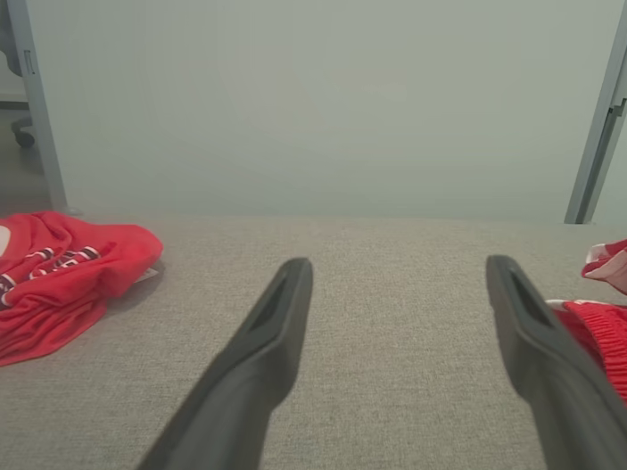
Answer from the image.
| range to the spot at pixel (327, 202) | 836 mm |
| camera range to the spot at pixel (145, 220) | 508 mm |
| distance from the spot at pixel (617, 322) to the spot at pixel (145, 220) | 454 mm |
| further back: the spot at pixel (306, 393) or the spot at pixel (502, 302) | the spot at pixel (306, 393) |
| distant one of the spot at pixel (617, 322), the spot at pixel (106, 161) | the spot at pixel (106, 161) |
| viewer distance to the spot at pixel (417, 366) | 283 mm |
